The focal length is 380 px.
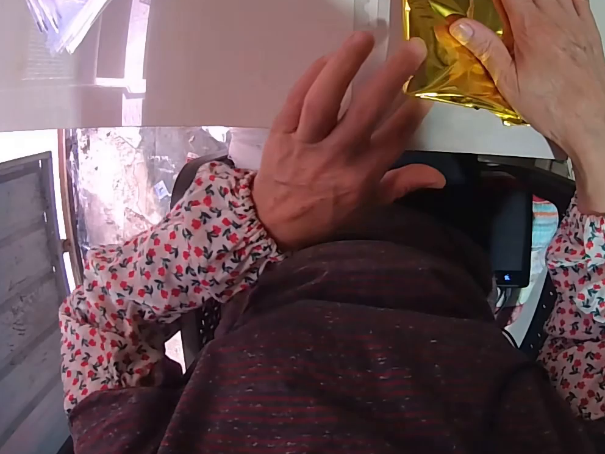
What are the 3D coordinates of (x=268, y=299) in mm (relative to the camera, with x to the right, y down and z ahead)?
(-32, 66, 340)

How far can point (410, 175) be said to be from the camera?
0.228 meters

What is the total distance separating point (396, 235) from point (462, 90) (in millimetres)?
197

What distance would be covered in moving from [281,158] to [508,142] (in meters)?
0.157

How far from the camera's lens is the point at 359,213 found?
14.69 inches

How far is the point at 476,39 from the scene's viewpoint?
192 millimetres

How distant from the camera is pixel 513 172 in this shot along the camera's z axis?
52.7 centimetres

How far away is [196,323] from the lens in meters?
0.470

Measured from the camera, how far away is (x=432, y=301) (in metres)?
0.314

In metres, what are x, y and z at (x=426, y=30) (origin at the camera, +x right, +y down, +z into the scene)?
(0.073, -0.121, 0.197)

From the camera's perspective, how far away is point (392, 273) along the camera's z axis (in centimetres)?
31.8

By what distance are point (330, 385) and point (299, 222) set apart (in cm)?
10.9

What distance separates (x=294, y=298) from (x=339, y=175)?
0.490 ft

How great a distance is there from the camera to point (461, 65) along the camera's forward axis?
0.209 meters

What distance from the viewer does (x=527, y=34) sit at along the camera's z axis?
0.178 m

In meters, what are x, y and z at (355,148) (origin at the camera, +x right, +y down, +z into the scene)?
(0.029, -0.043, 0.200)

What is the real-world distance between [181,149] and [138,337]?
924 millimetres
